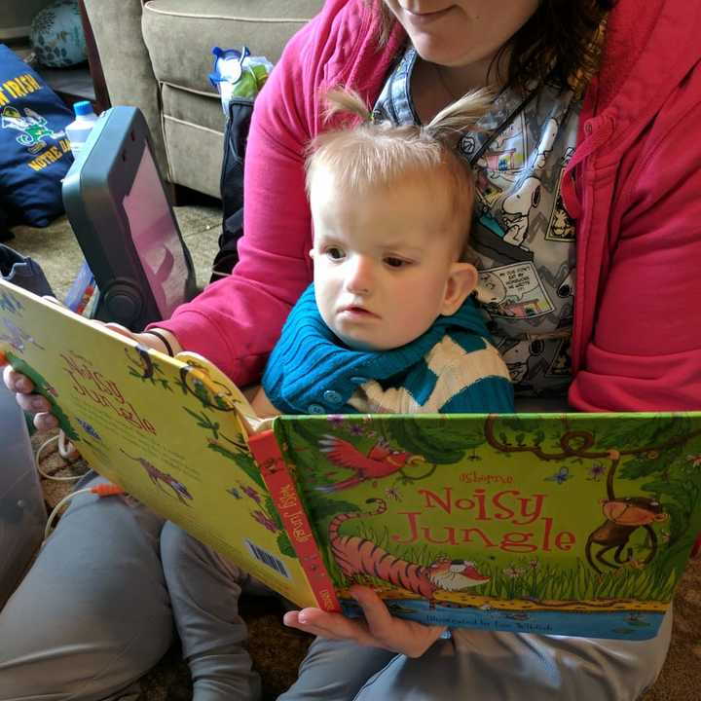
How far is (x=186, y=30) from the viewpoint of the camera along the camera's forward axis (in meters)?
1.75

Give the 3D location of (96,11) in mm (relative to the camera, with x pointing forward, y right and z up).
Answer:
(1949, -694, 929)

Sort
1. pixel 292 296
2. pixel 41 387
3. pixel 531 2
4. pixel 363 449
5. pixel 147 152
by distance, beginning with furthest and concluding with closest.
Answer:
1. pixel 147 152
2. pixel 292 296
3. pixel 41 387
4. pixel 531 2
5. pixel 363 449

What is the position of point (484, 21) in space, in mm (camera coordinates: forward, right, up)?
(646, 121, 298)

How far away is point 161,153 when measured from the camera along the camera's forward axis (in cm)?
211

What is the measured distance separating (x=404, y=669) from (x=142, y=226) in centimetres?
84

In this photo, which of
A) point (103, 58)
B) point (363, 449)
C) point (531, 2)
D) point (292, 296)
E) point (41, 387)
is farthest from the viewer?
point (103, 58)

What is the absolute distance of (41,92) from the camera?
2246 mm

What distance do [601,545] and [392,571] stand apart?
0.18 meters

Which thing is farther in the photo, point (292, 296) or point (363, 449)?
point (292, 296)

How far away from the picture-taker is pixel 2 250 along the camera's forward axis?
123 cm

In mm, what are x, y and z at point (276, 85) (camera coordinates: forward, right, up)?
(885, -93, 330)

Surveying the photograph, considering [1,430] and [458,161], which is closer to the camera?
[458,161]

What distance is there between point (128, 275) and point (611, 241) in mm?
773

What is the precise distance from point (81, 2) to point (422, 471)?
2175 millimetres

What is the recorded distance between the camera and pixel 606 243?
72 centimetres

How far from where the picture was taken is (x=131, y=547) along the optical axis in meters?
0.96

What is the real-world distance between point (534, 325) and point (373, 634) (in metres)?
0.37

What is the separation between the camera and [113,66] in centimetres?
202

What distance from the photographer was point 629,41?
644 mm

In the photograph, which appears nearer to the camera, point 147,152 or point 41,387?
point 41,387

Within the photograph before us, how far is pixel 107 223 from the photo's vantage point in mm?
1104

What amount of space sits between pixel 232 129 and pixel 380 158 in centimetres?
73
